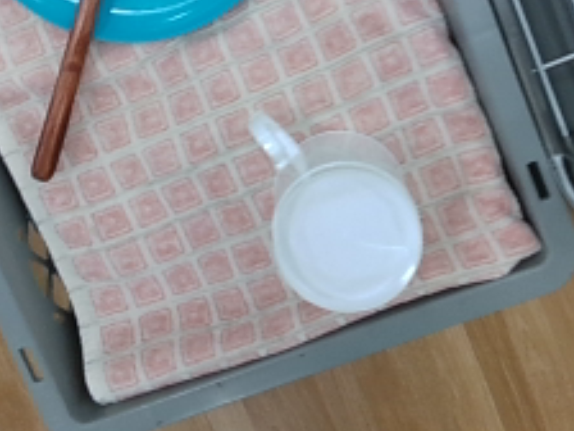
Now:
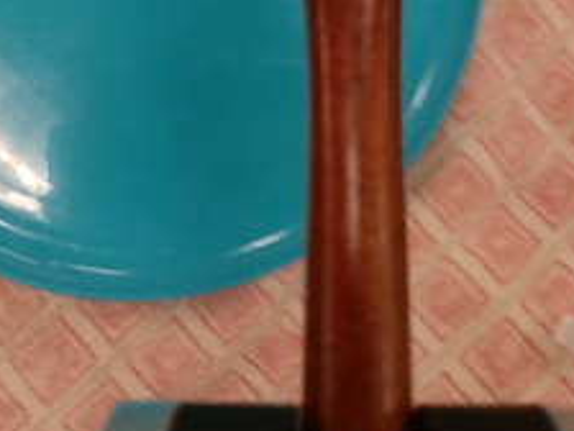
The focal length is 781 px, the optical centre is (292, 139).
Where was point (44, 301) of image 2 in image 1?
[28, 16]
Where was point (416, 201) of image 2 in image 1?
[221, 35]
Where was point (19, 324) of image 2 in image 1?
[13, 23]
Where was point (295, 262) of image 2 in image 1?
[153, 44]
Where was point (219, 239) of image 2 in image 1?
[116, 17]
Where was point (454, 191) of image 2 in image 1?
[241, 37]
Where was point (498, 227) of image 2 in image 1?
[259, 64]
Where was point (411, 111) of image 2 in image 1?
out of view
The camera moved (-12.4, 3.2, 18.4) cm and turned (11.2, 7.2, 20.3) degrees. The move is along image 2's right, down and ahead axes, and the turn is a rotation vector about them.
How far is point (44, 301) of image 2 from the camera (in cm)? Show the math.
Same point in image 1: (28, 16)
Lens distortion: small
Corrected for the turn = (28, 16) rotated by (-11.2, -7.2, -20.3) degrees = (-86, 287)
Parallax in x = -86 - 44 = -130 px
Pixels from centre = -86 - 292 = -378 px
Depth = (focal length · move right - pixels from centre · move ahead) / parallax = (781 · (-12.4) - (-378) · 18.4) / (-130) = (-9684.4 - (-6955.2)) / (-130) = -2729.2 / (-130) = 21.0 cm
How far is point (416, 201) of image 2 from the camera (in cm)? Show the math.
Same point in image 1: (221, 35)
Lens distortion: small
Corrected for the turn = (221, 35) rotated by (-11.2, -7.2, -20.3) degrees = (117, 234)
Parallax in x = 117 - 416 = -299 px
Pixels from centre = 117 - 292 = -175 px
Depth = (focal length · move right - pixels from centre · move ahead) / parallax = (781 · (-12.4) - (-175) · 18.4) / (-299) = (-9684.4 - (-3220)) / (-299) = -6464.4 / (-299) = 21.6 cm
